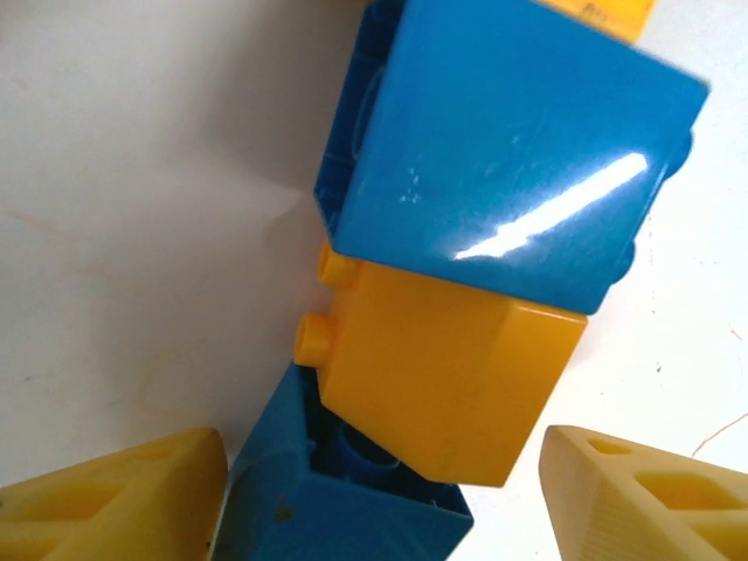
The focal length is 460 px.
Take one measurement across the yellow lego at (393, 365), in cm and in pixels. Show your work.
Physical size ≈ 4.1 cm
Edge pixels: (297, 339), (542, 407)
Apparent size = √((542 − 297)² + (407 − 339)²) = 254 px
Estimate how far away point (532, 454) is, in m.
0.115
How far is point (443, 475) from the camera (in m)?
0.069
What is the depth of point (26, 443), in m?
0.087
